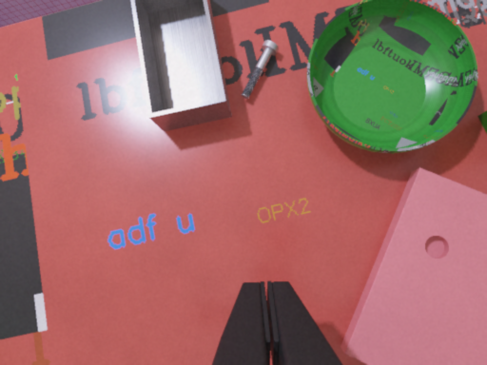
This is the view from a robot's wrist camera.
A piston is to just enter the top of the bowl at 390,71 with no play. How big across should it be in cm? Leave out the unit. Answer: 8
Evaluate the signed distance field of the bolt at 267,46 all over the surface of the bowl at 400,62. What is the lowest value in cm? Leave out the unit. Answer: 2
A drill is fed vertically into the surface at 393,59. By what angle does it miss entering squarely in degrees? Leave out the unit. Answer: 0
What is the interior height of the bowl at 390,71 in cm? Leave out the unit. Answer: 2
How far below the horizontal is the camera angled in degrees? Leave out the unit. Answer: 80
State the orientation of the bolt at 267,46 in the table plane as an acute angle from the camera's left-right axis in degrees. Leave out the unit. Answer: 63
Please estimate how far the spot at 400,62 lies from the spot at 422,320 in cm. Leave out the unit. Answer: 14
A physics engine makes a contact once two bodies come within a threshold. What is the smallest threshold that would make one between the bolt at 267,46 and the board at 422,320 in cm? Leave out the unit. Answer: 10
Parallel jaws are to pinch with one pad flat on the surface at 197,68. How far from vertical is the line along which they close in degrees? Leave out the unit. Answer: 0
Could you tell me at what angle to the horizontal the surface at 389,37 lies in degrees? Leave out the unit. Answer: 29
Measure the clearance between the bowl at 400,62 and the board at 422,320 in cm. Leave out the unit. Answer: 1
